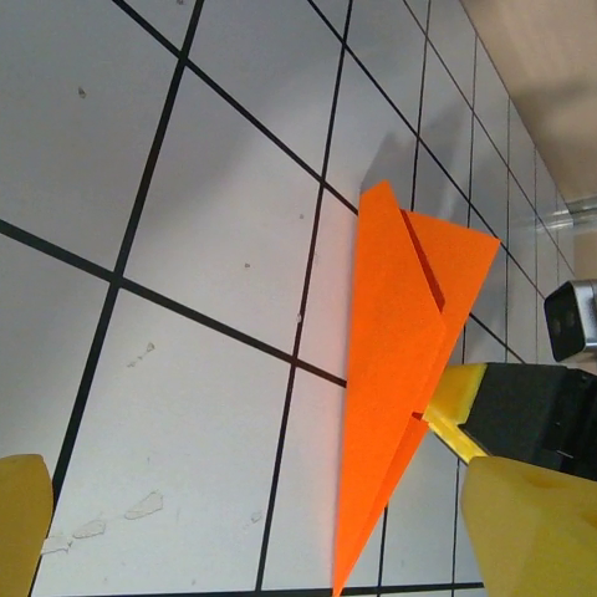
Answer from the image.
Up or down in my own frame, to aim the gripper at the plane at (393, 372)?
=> Down
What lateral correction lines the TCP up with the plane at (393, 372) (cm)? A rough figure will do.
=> 7 cm to the right
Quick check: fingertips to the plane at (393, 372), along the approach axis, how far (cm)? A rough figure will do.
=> About 13 cm
